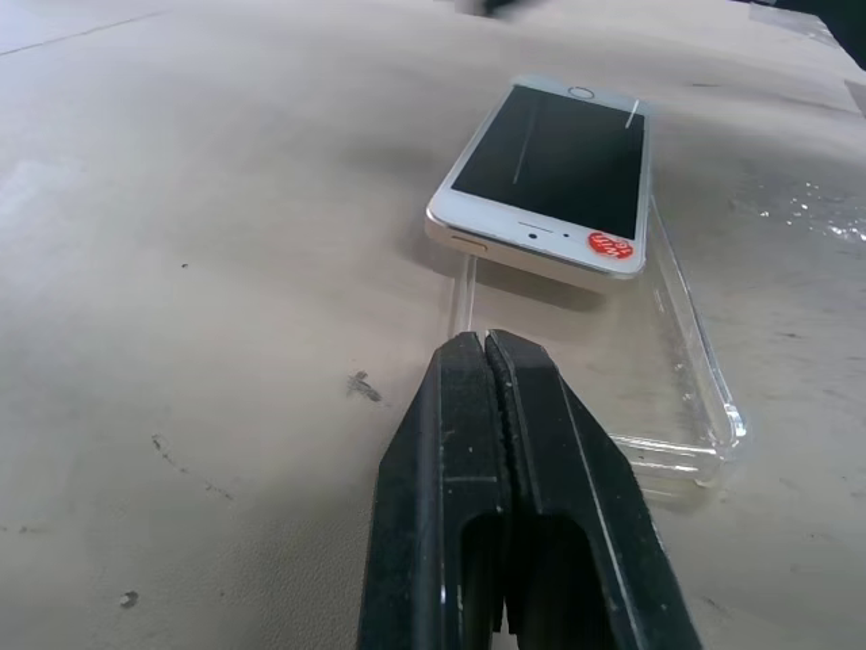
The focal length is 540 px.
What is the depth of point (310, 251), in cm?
13.8
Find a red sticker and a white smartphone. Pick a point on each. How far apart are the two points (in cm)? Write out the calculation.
Red sticker: pixel (609, 247), depth ≈ 13.0 cm
White smartphone: pixel (545, 192), depth ≈ 14.8 cm
Gap across the image ≈ 2.1 cm
Depth gap = 14.8 − 13.0 = 1.8 cm
Distance = √(gap across the image² + depth gap²) = √(2.1² + 1.8²) = 2.8 cm
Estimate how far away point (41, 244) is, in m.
0.128
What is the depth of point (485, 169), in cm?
15.5
